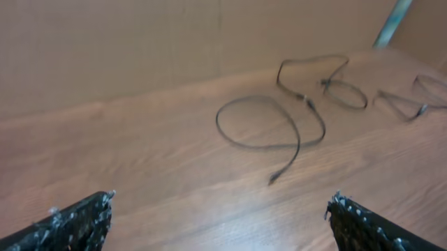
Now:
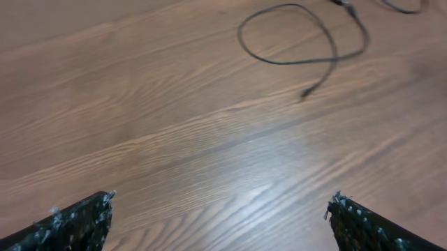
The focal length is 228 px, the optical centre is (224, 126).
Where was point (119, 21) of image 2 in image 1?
[110, 100]
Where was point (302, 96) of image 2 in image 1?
[272, 179]
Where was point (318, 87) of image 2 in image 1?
[286, 170]
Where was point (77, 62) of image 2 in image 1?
[63, 137]
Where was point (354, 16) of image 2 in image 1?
[313, 109]
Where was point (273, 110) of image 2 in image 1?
[245, 192]
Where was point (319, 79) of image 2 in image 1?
[287, 162]
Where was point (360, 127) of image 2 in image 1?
[322, 210]
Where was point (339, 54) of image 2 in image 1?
[302, 141]
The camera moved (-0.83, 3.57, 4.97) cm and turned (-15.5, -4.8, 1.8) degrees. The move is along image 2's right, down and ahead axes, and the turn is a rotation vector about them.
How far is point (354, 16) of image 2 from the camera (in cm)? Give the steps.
Match in image 1: (313, 109)
Lens distortion: small
With the camera's turn undone = (313, 109) rotated by (15.5, 4.8, -1.8) degrees = (341, 39)
Disparity in y = 39 − 16 = 23 px
Pixels from centre = 39 − 126 = -87 px
Depth = (focal length × move down − pixels from centre × move ahead) ÷ disparity = (228 × 3.57 − (-87) × 4.97) ÷ 23 = (813.96 − (-432.39)) ÷ 23 = 1246.35 ÷ 23 = 54.2 cm
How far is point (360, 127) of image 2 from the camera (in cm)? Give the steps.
Match in image 1: (322, 210)
Lens distortion: small
With the camera's turn undone = (322, 210) rotated by (15.5, 4.8, -1.8) degrees = (341, 143)
Disparity in x = 341 − 360 = -19 px
Pixels from centre = 341 − 224 = 117 px
Depth = (focal length × move right − pixels from centre × move ahead) ÷ disparity = (228 × (-0.83) − 117 × 4.97) ÷ (-19) = (-189.24 − 581.49) ÷ (-19) = -770.73 ÷ (-19) = 40.6 cm
